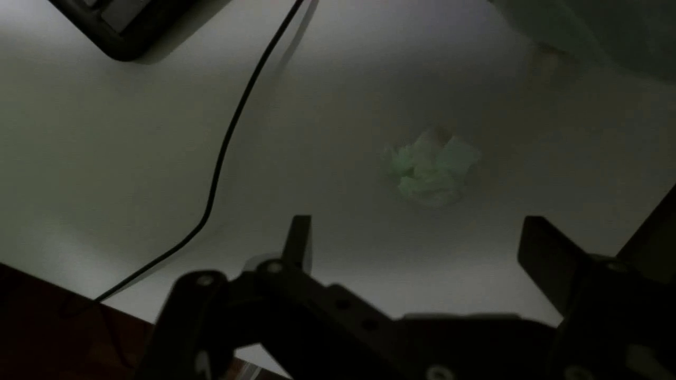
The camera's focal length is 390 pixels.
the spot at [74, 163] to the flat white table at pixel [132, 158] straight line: 37 mm.
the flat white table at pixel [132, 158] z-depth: 258 mm.
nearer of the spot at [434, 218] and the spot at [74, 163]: The spot at [74, 163].
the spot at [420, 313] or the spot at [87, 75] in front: The spot at [87, 75].
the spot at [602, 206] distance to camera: 322 mm.
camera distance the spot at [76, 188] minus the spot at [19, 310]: -770 mm.
